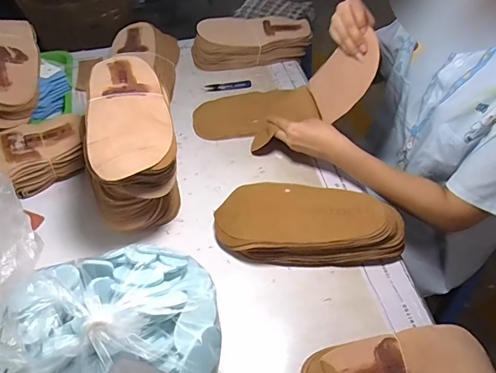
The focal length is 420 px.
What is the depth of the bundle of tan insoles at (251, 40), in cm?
100.7
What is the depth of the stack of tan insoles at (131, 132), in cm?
68.4
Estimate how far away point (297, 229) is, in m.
0.63
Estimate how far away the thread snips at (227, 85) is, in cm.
94.6
